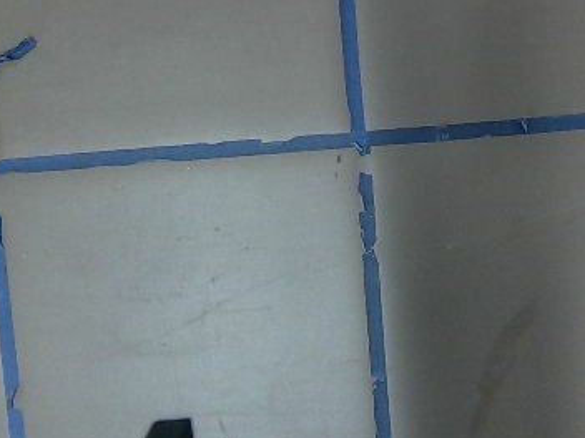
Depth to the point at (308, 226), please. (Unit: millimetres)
498
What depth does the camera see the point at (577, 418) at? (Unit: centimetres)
49.9
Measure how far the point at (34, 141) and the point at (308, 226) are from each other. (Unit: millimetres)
184
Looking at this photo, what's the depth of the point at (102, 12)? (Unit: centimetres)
49.0
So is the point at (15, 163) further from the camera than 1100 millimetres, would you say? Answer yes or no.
no
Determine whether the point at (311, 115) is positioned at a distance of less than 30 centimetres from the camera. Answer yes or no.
no
